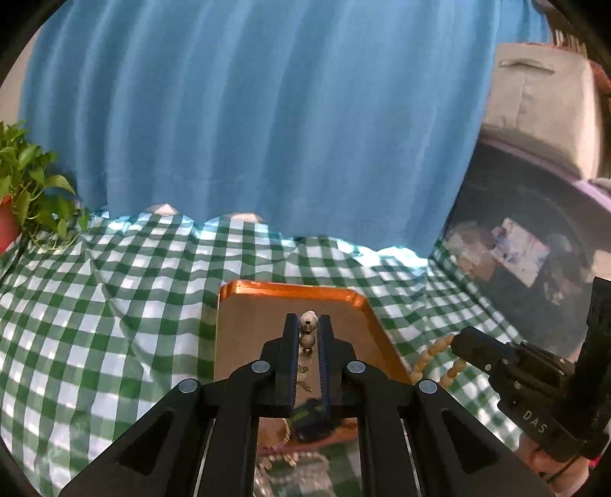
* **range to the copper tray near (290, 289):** 39.0 cm
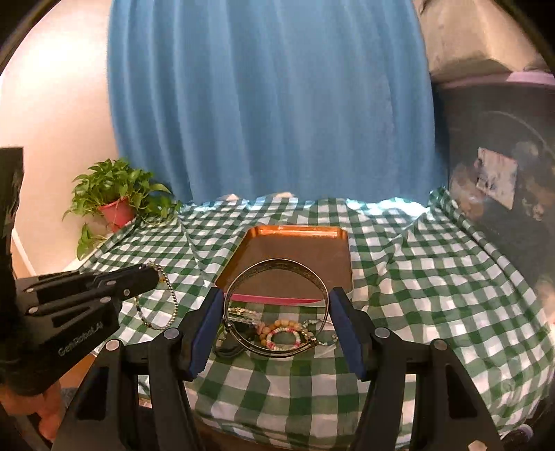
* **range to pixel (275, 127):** 63.8 cm
